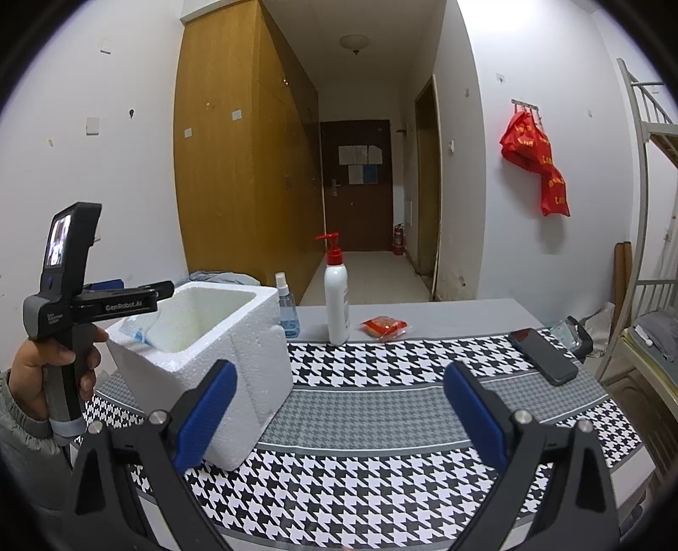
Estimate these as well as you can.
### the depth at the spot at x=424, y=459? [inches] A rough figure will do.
Estimated at 9 in.

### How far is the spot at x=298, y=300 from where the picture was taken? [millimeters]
About 2370 mm from the camera.

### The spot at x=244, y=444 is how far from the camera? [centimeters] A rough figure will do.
25 cm.

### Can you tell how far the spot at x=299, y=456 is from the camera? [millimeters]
Its depth is about 258 mm.

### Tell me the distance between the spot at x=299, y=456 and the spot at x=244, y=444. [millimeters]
About 66 mm, straight-line.

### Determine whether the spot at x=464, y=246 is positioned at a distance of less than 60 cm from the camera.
no

